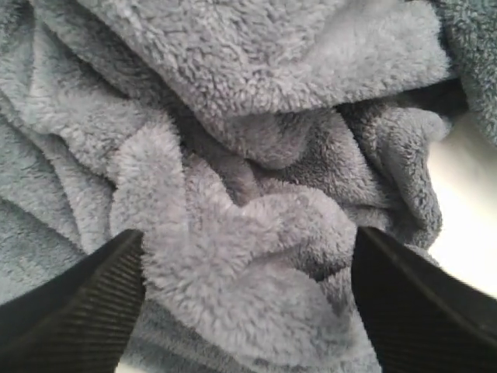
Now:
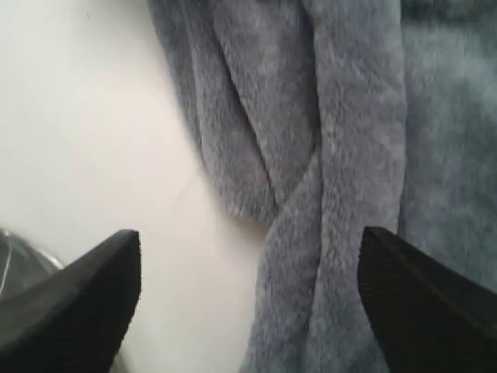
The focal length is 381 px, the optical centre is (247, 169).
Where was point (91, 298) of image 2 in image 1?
on the gripper
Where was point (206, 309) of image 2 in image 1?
out of view
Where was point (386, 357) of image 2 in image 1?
on the gripper
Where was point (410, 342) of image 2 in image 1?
on the gripper
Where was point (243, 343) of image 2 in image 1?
out of view
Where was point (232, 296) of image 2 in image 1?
out of view
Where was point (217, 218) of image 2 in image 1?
out of view
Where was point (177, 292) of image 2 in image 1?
out of view
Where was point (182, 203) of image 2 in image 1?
out of view
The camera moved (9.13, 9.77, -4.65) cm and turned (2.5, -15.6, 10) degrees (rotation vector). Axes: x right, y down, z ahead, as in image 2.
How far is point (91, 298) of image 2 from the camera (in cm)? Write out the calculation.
In image 1: it moves with the camera, so can't triangulate
Depth ≈ 8.5 cm
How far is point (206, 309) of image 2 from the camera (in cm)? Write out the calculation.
In image 1: out of view, so can't triangulate
Depth ≈ 24.7 cm
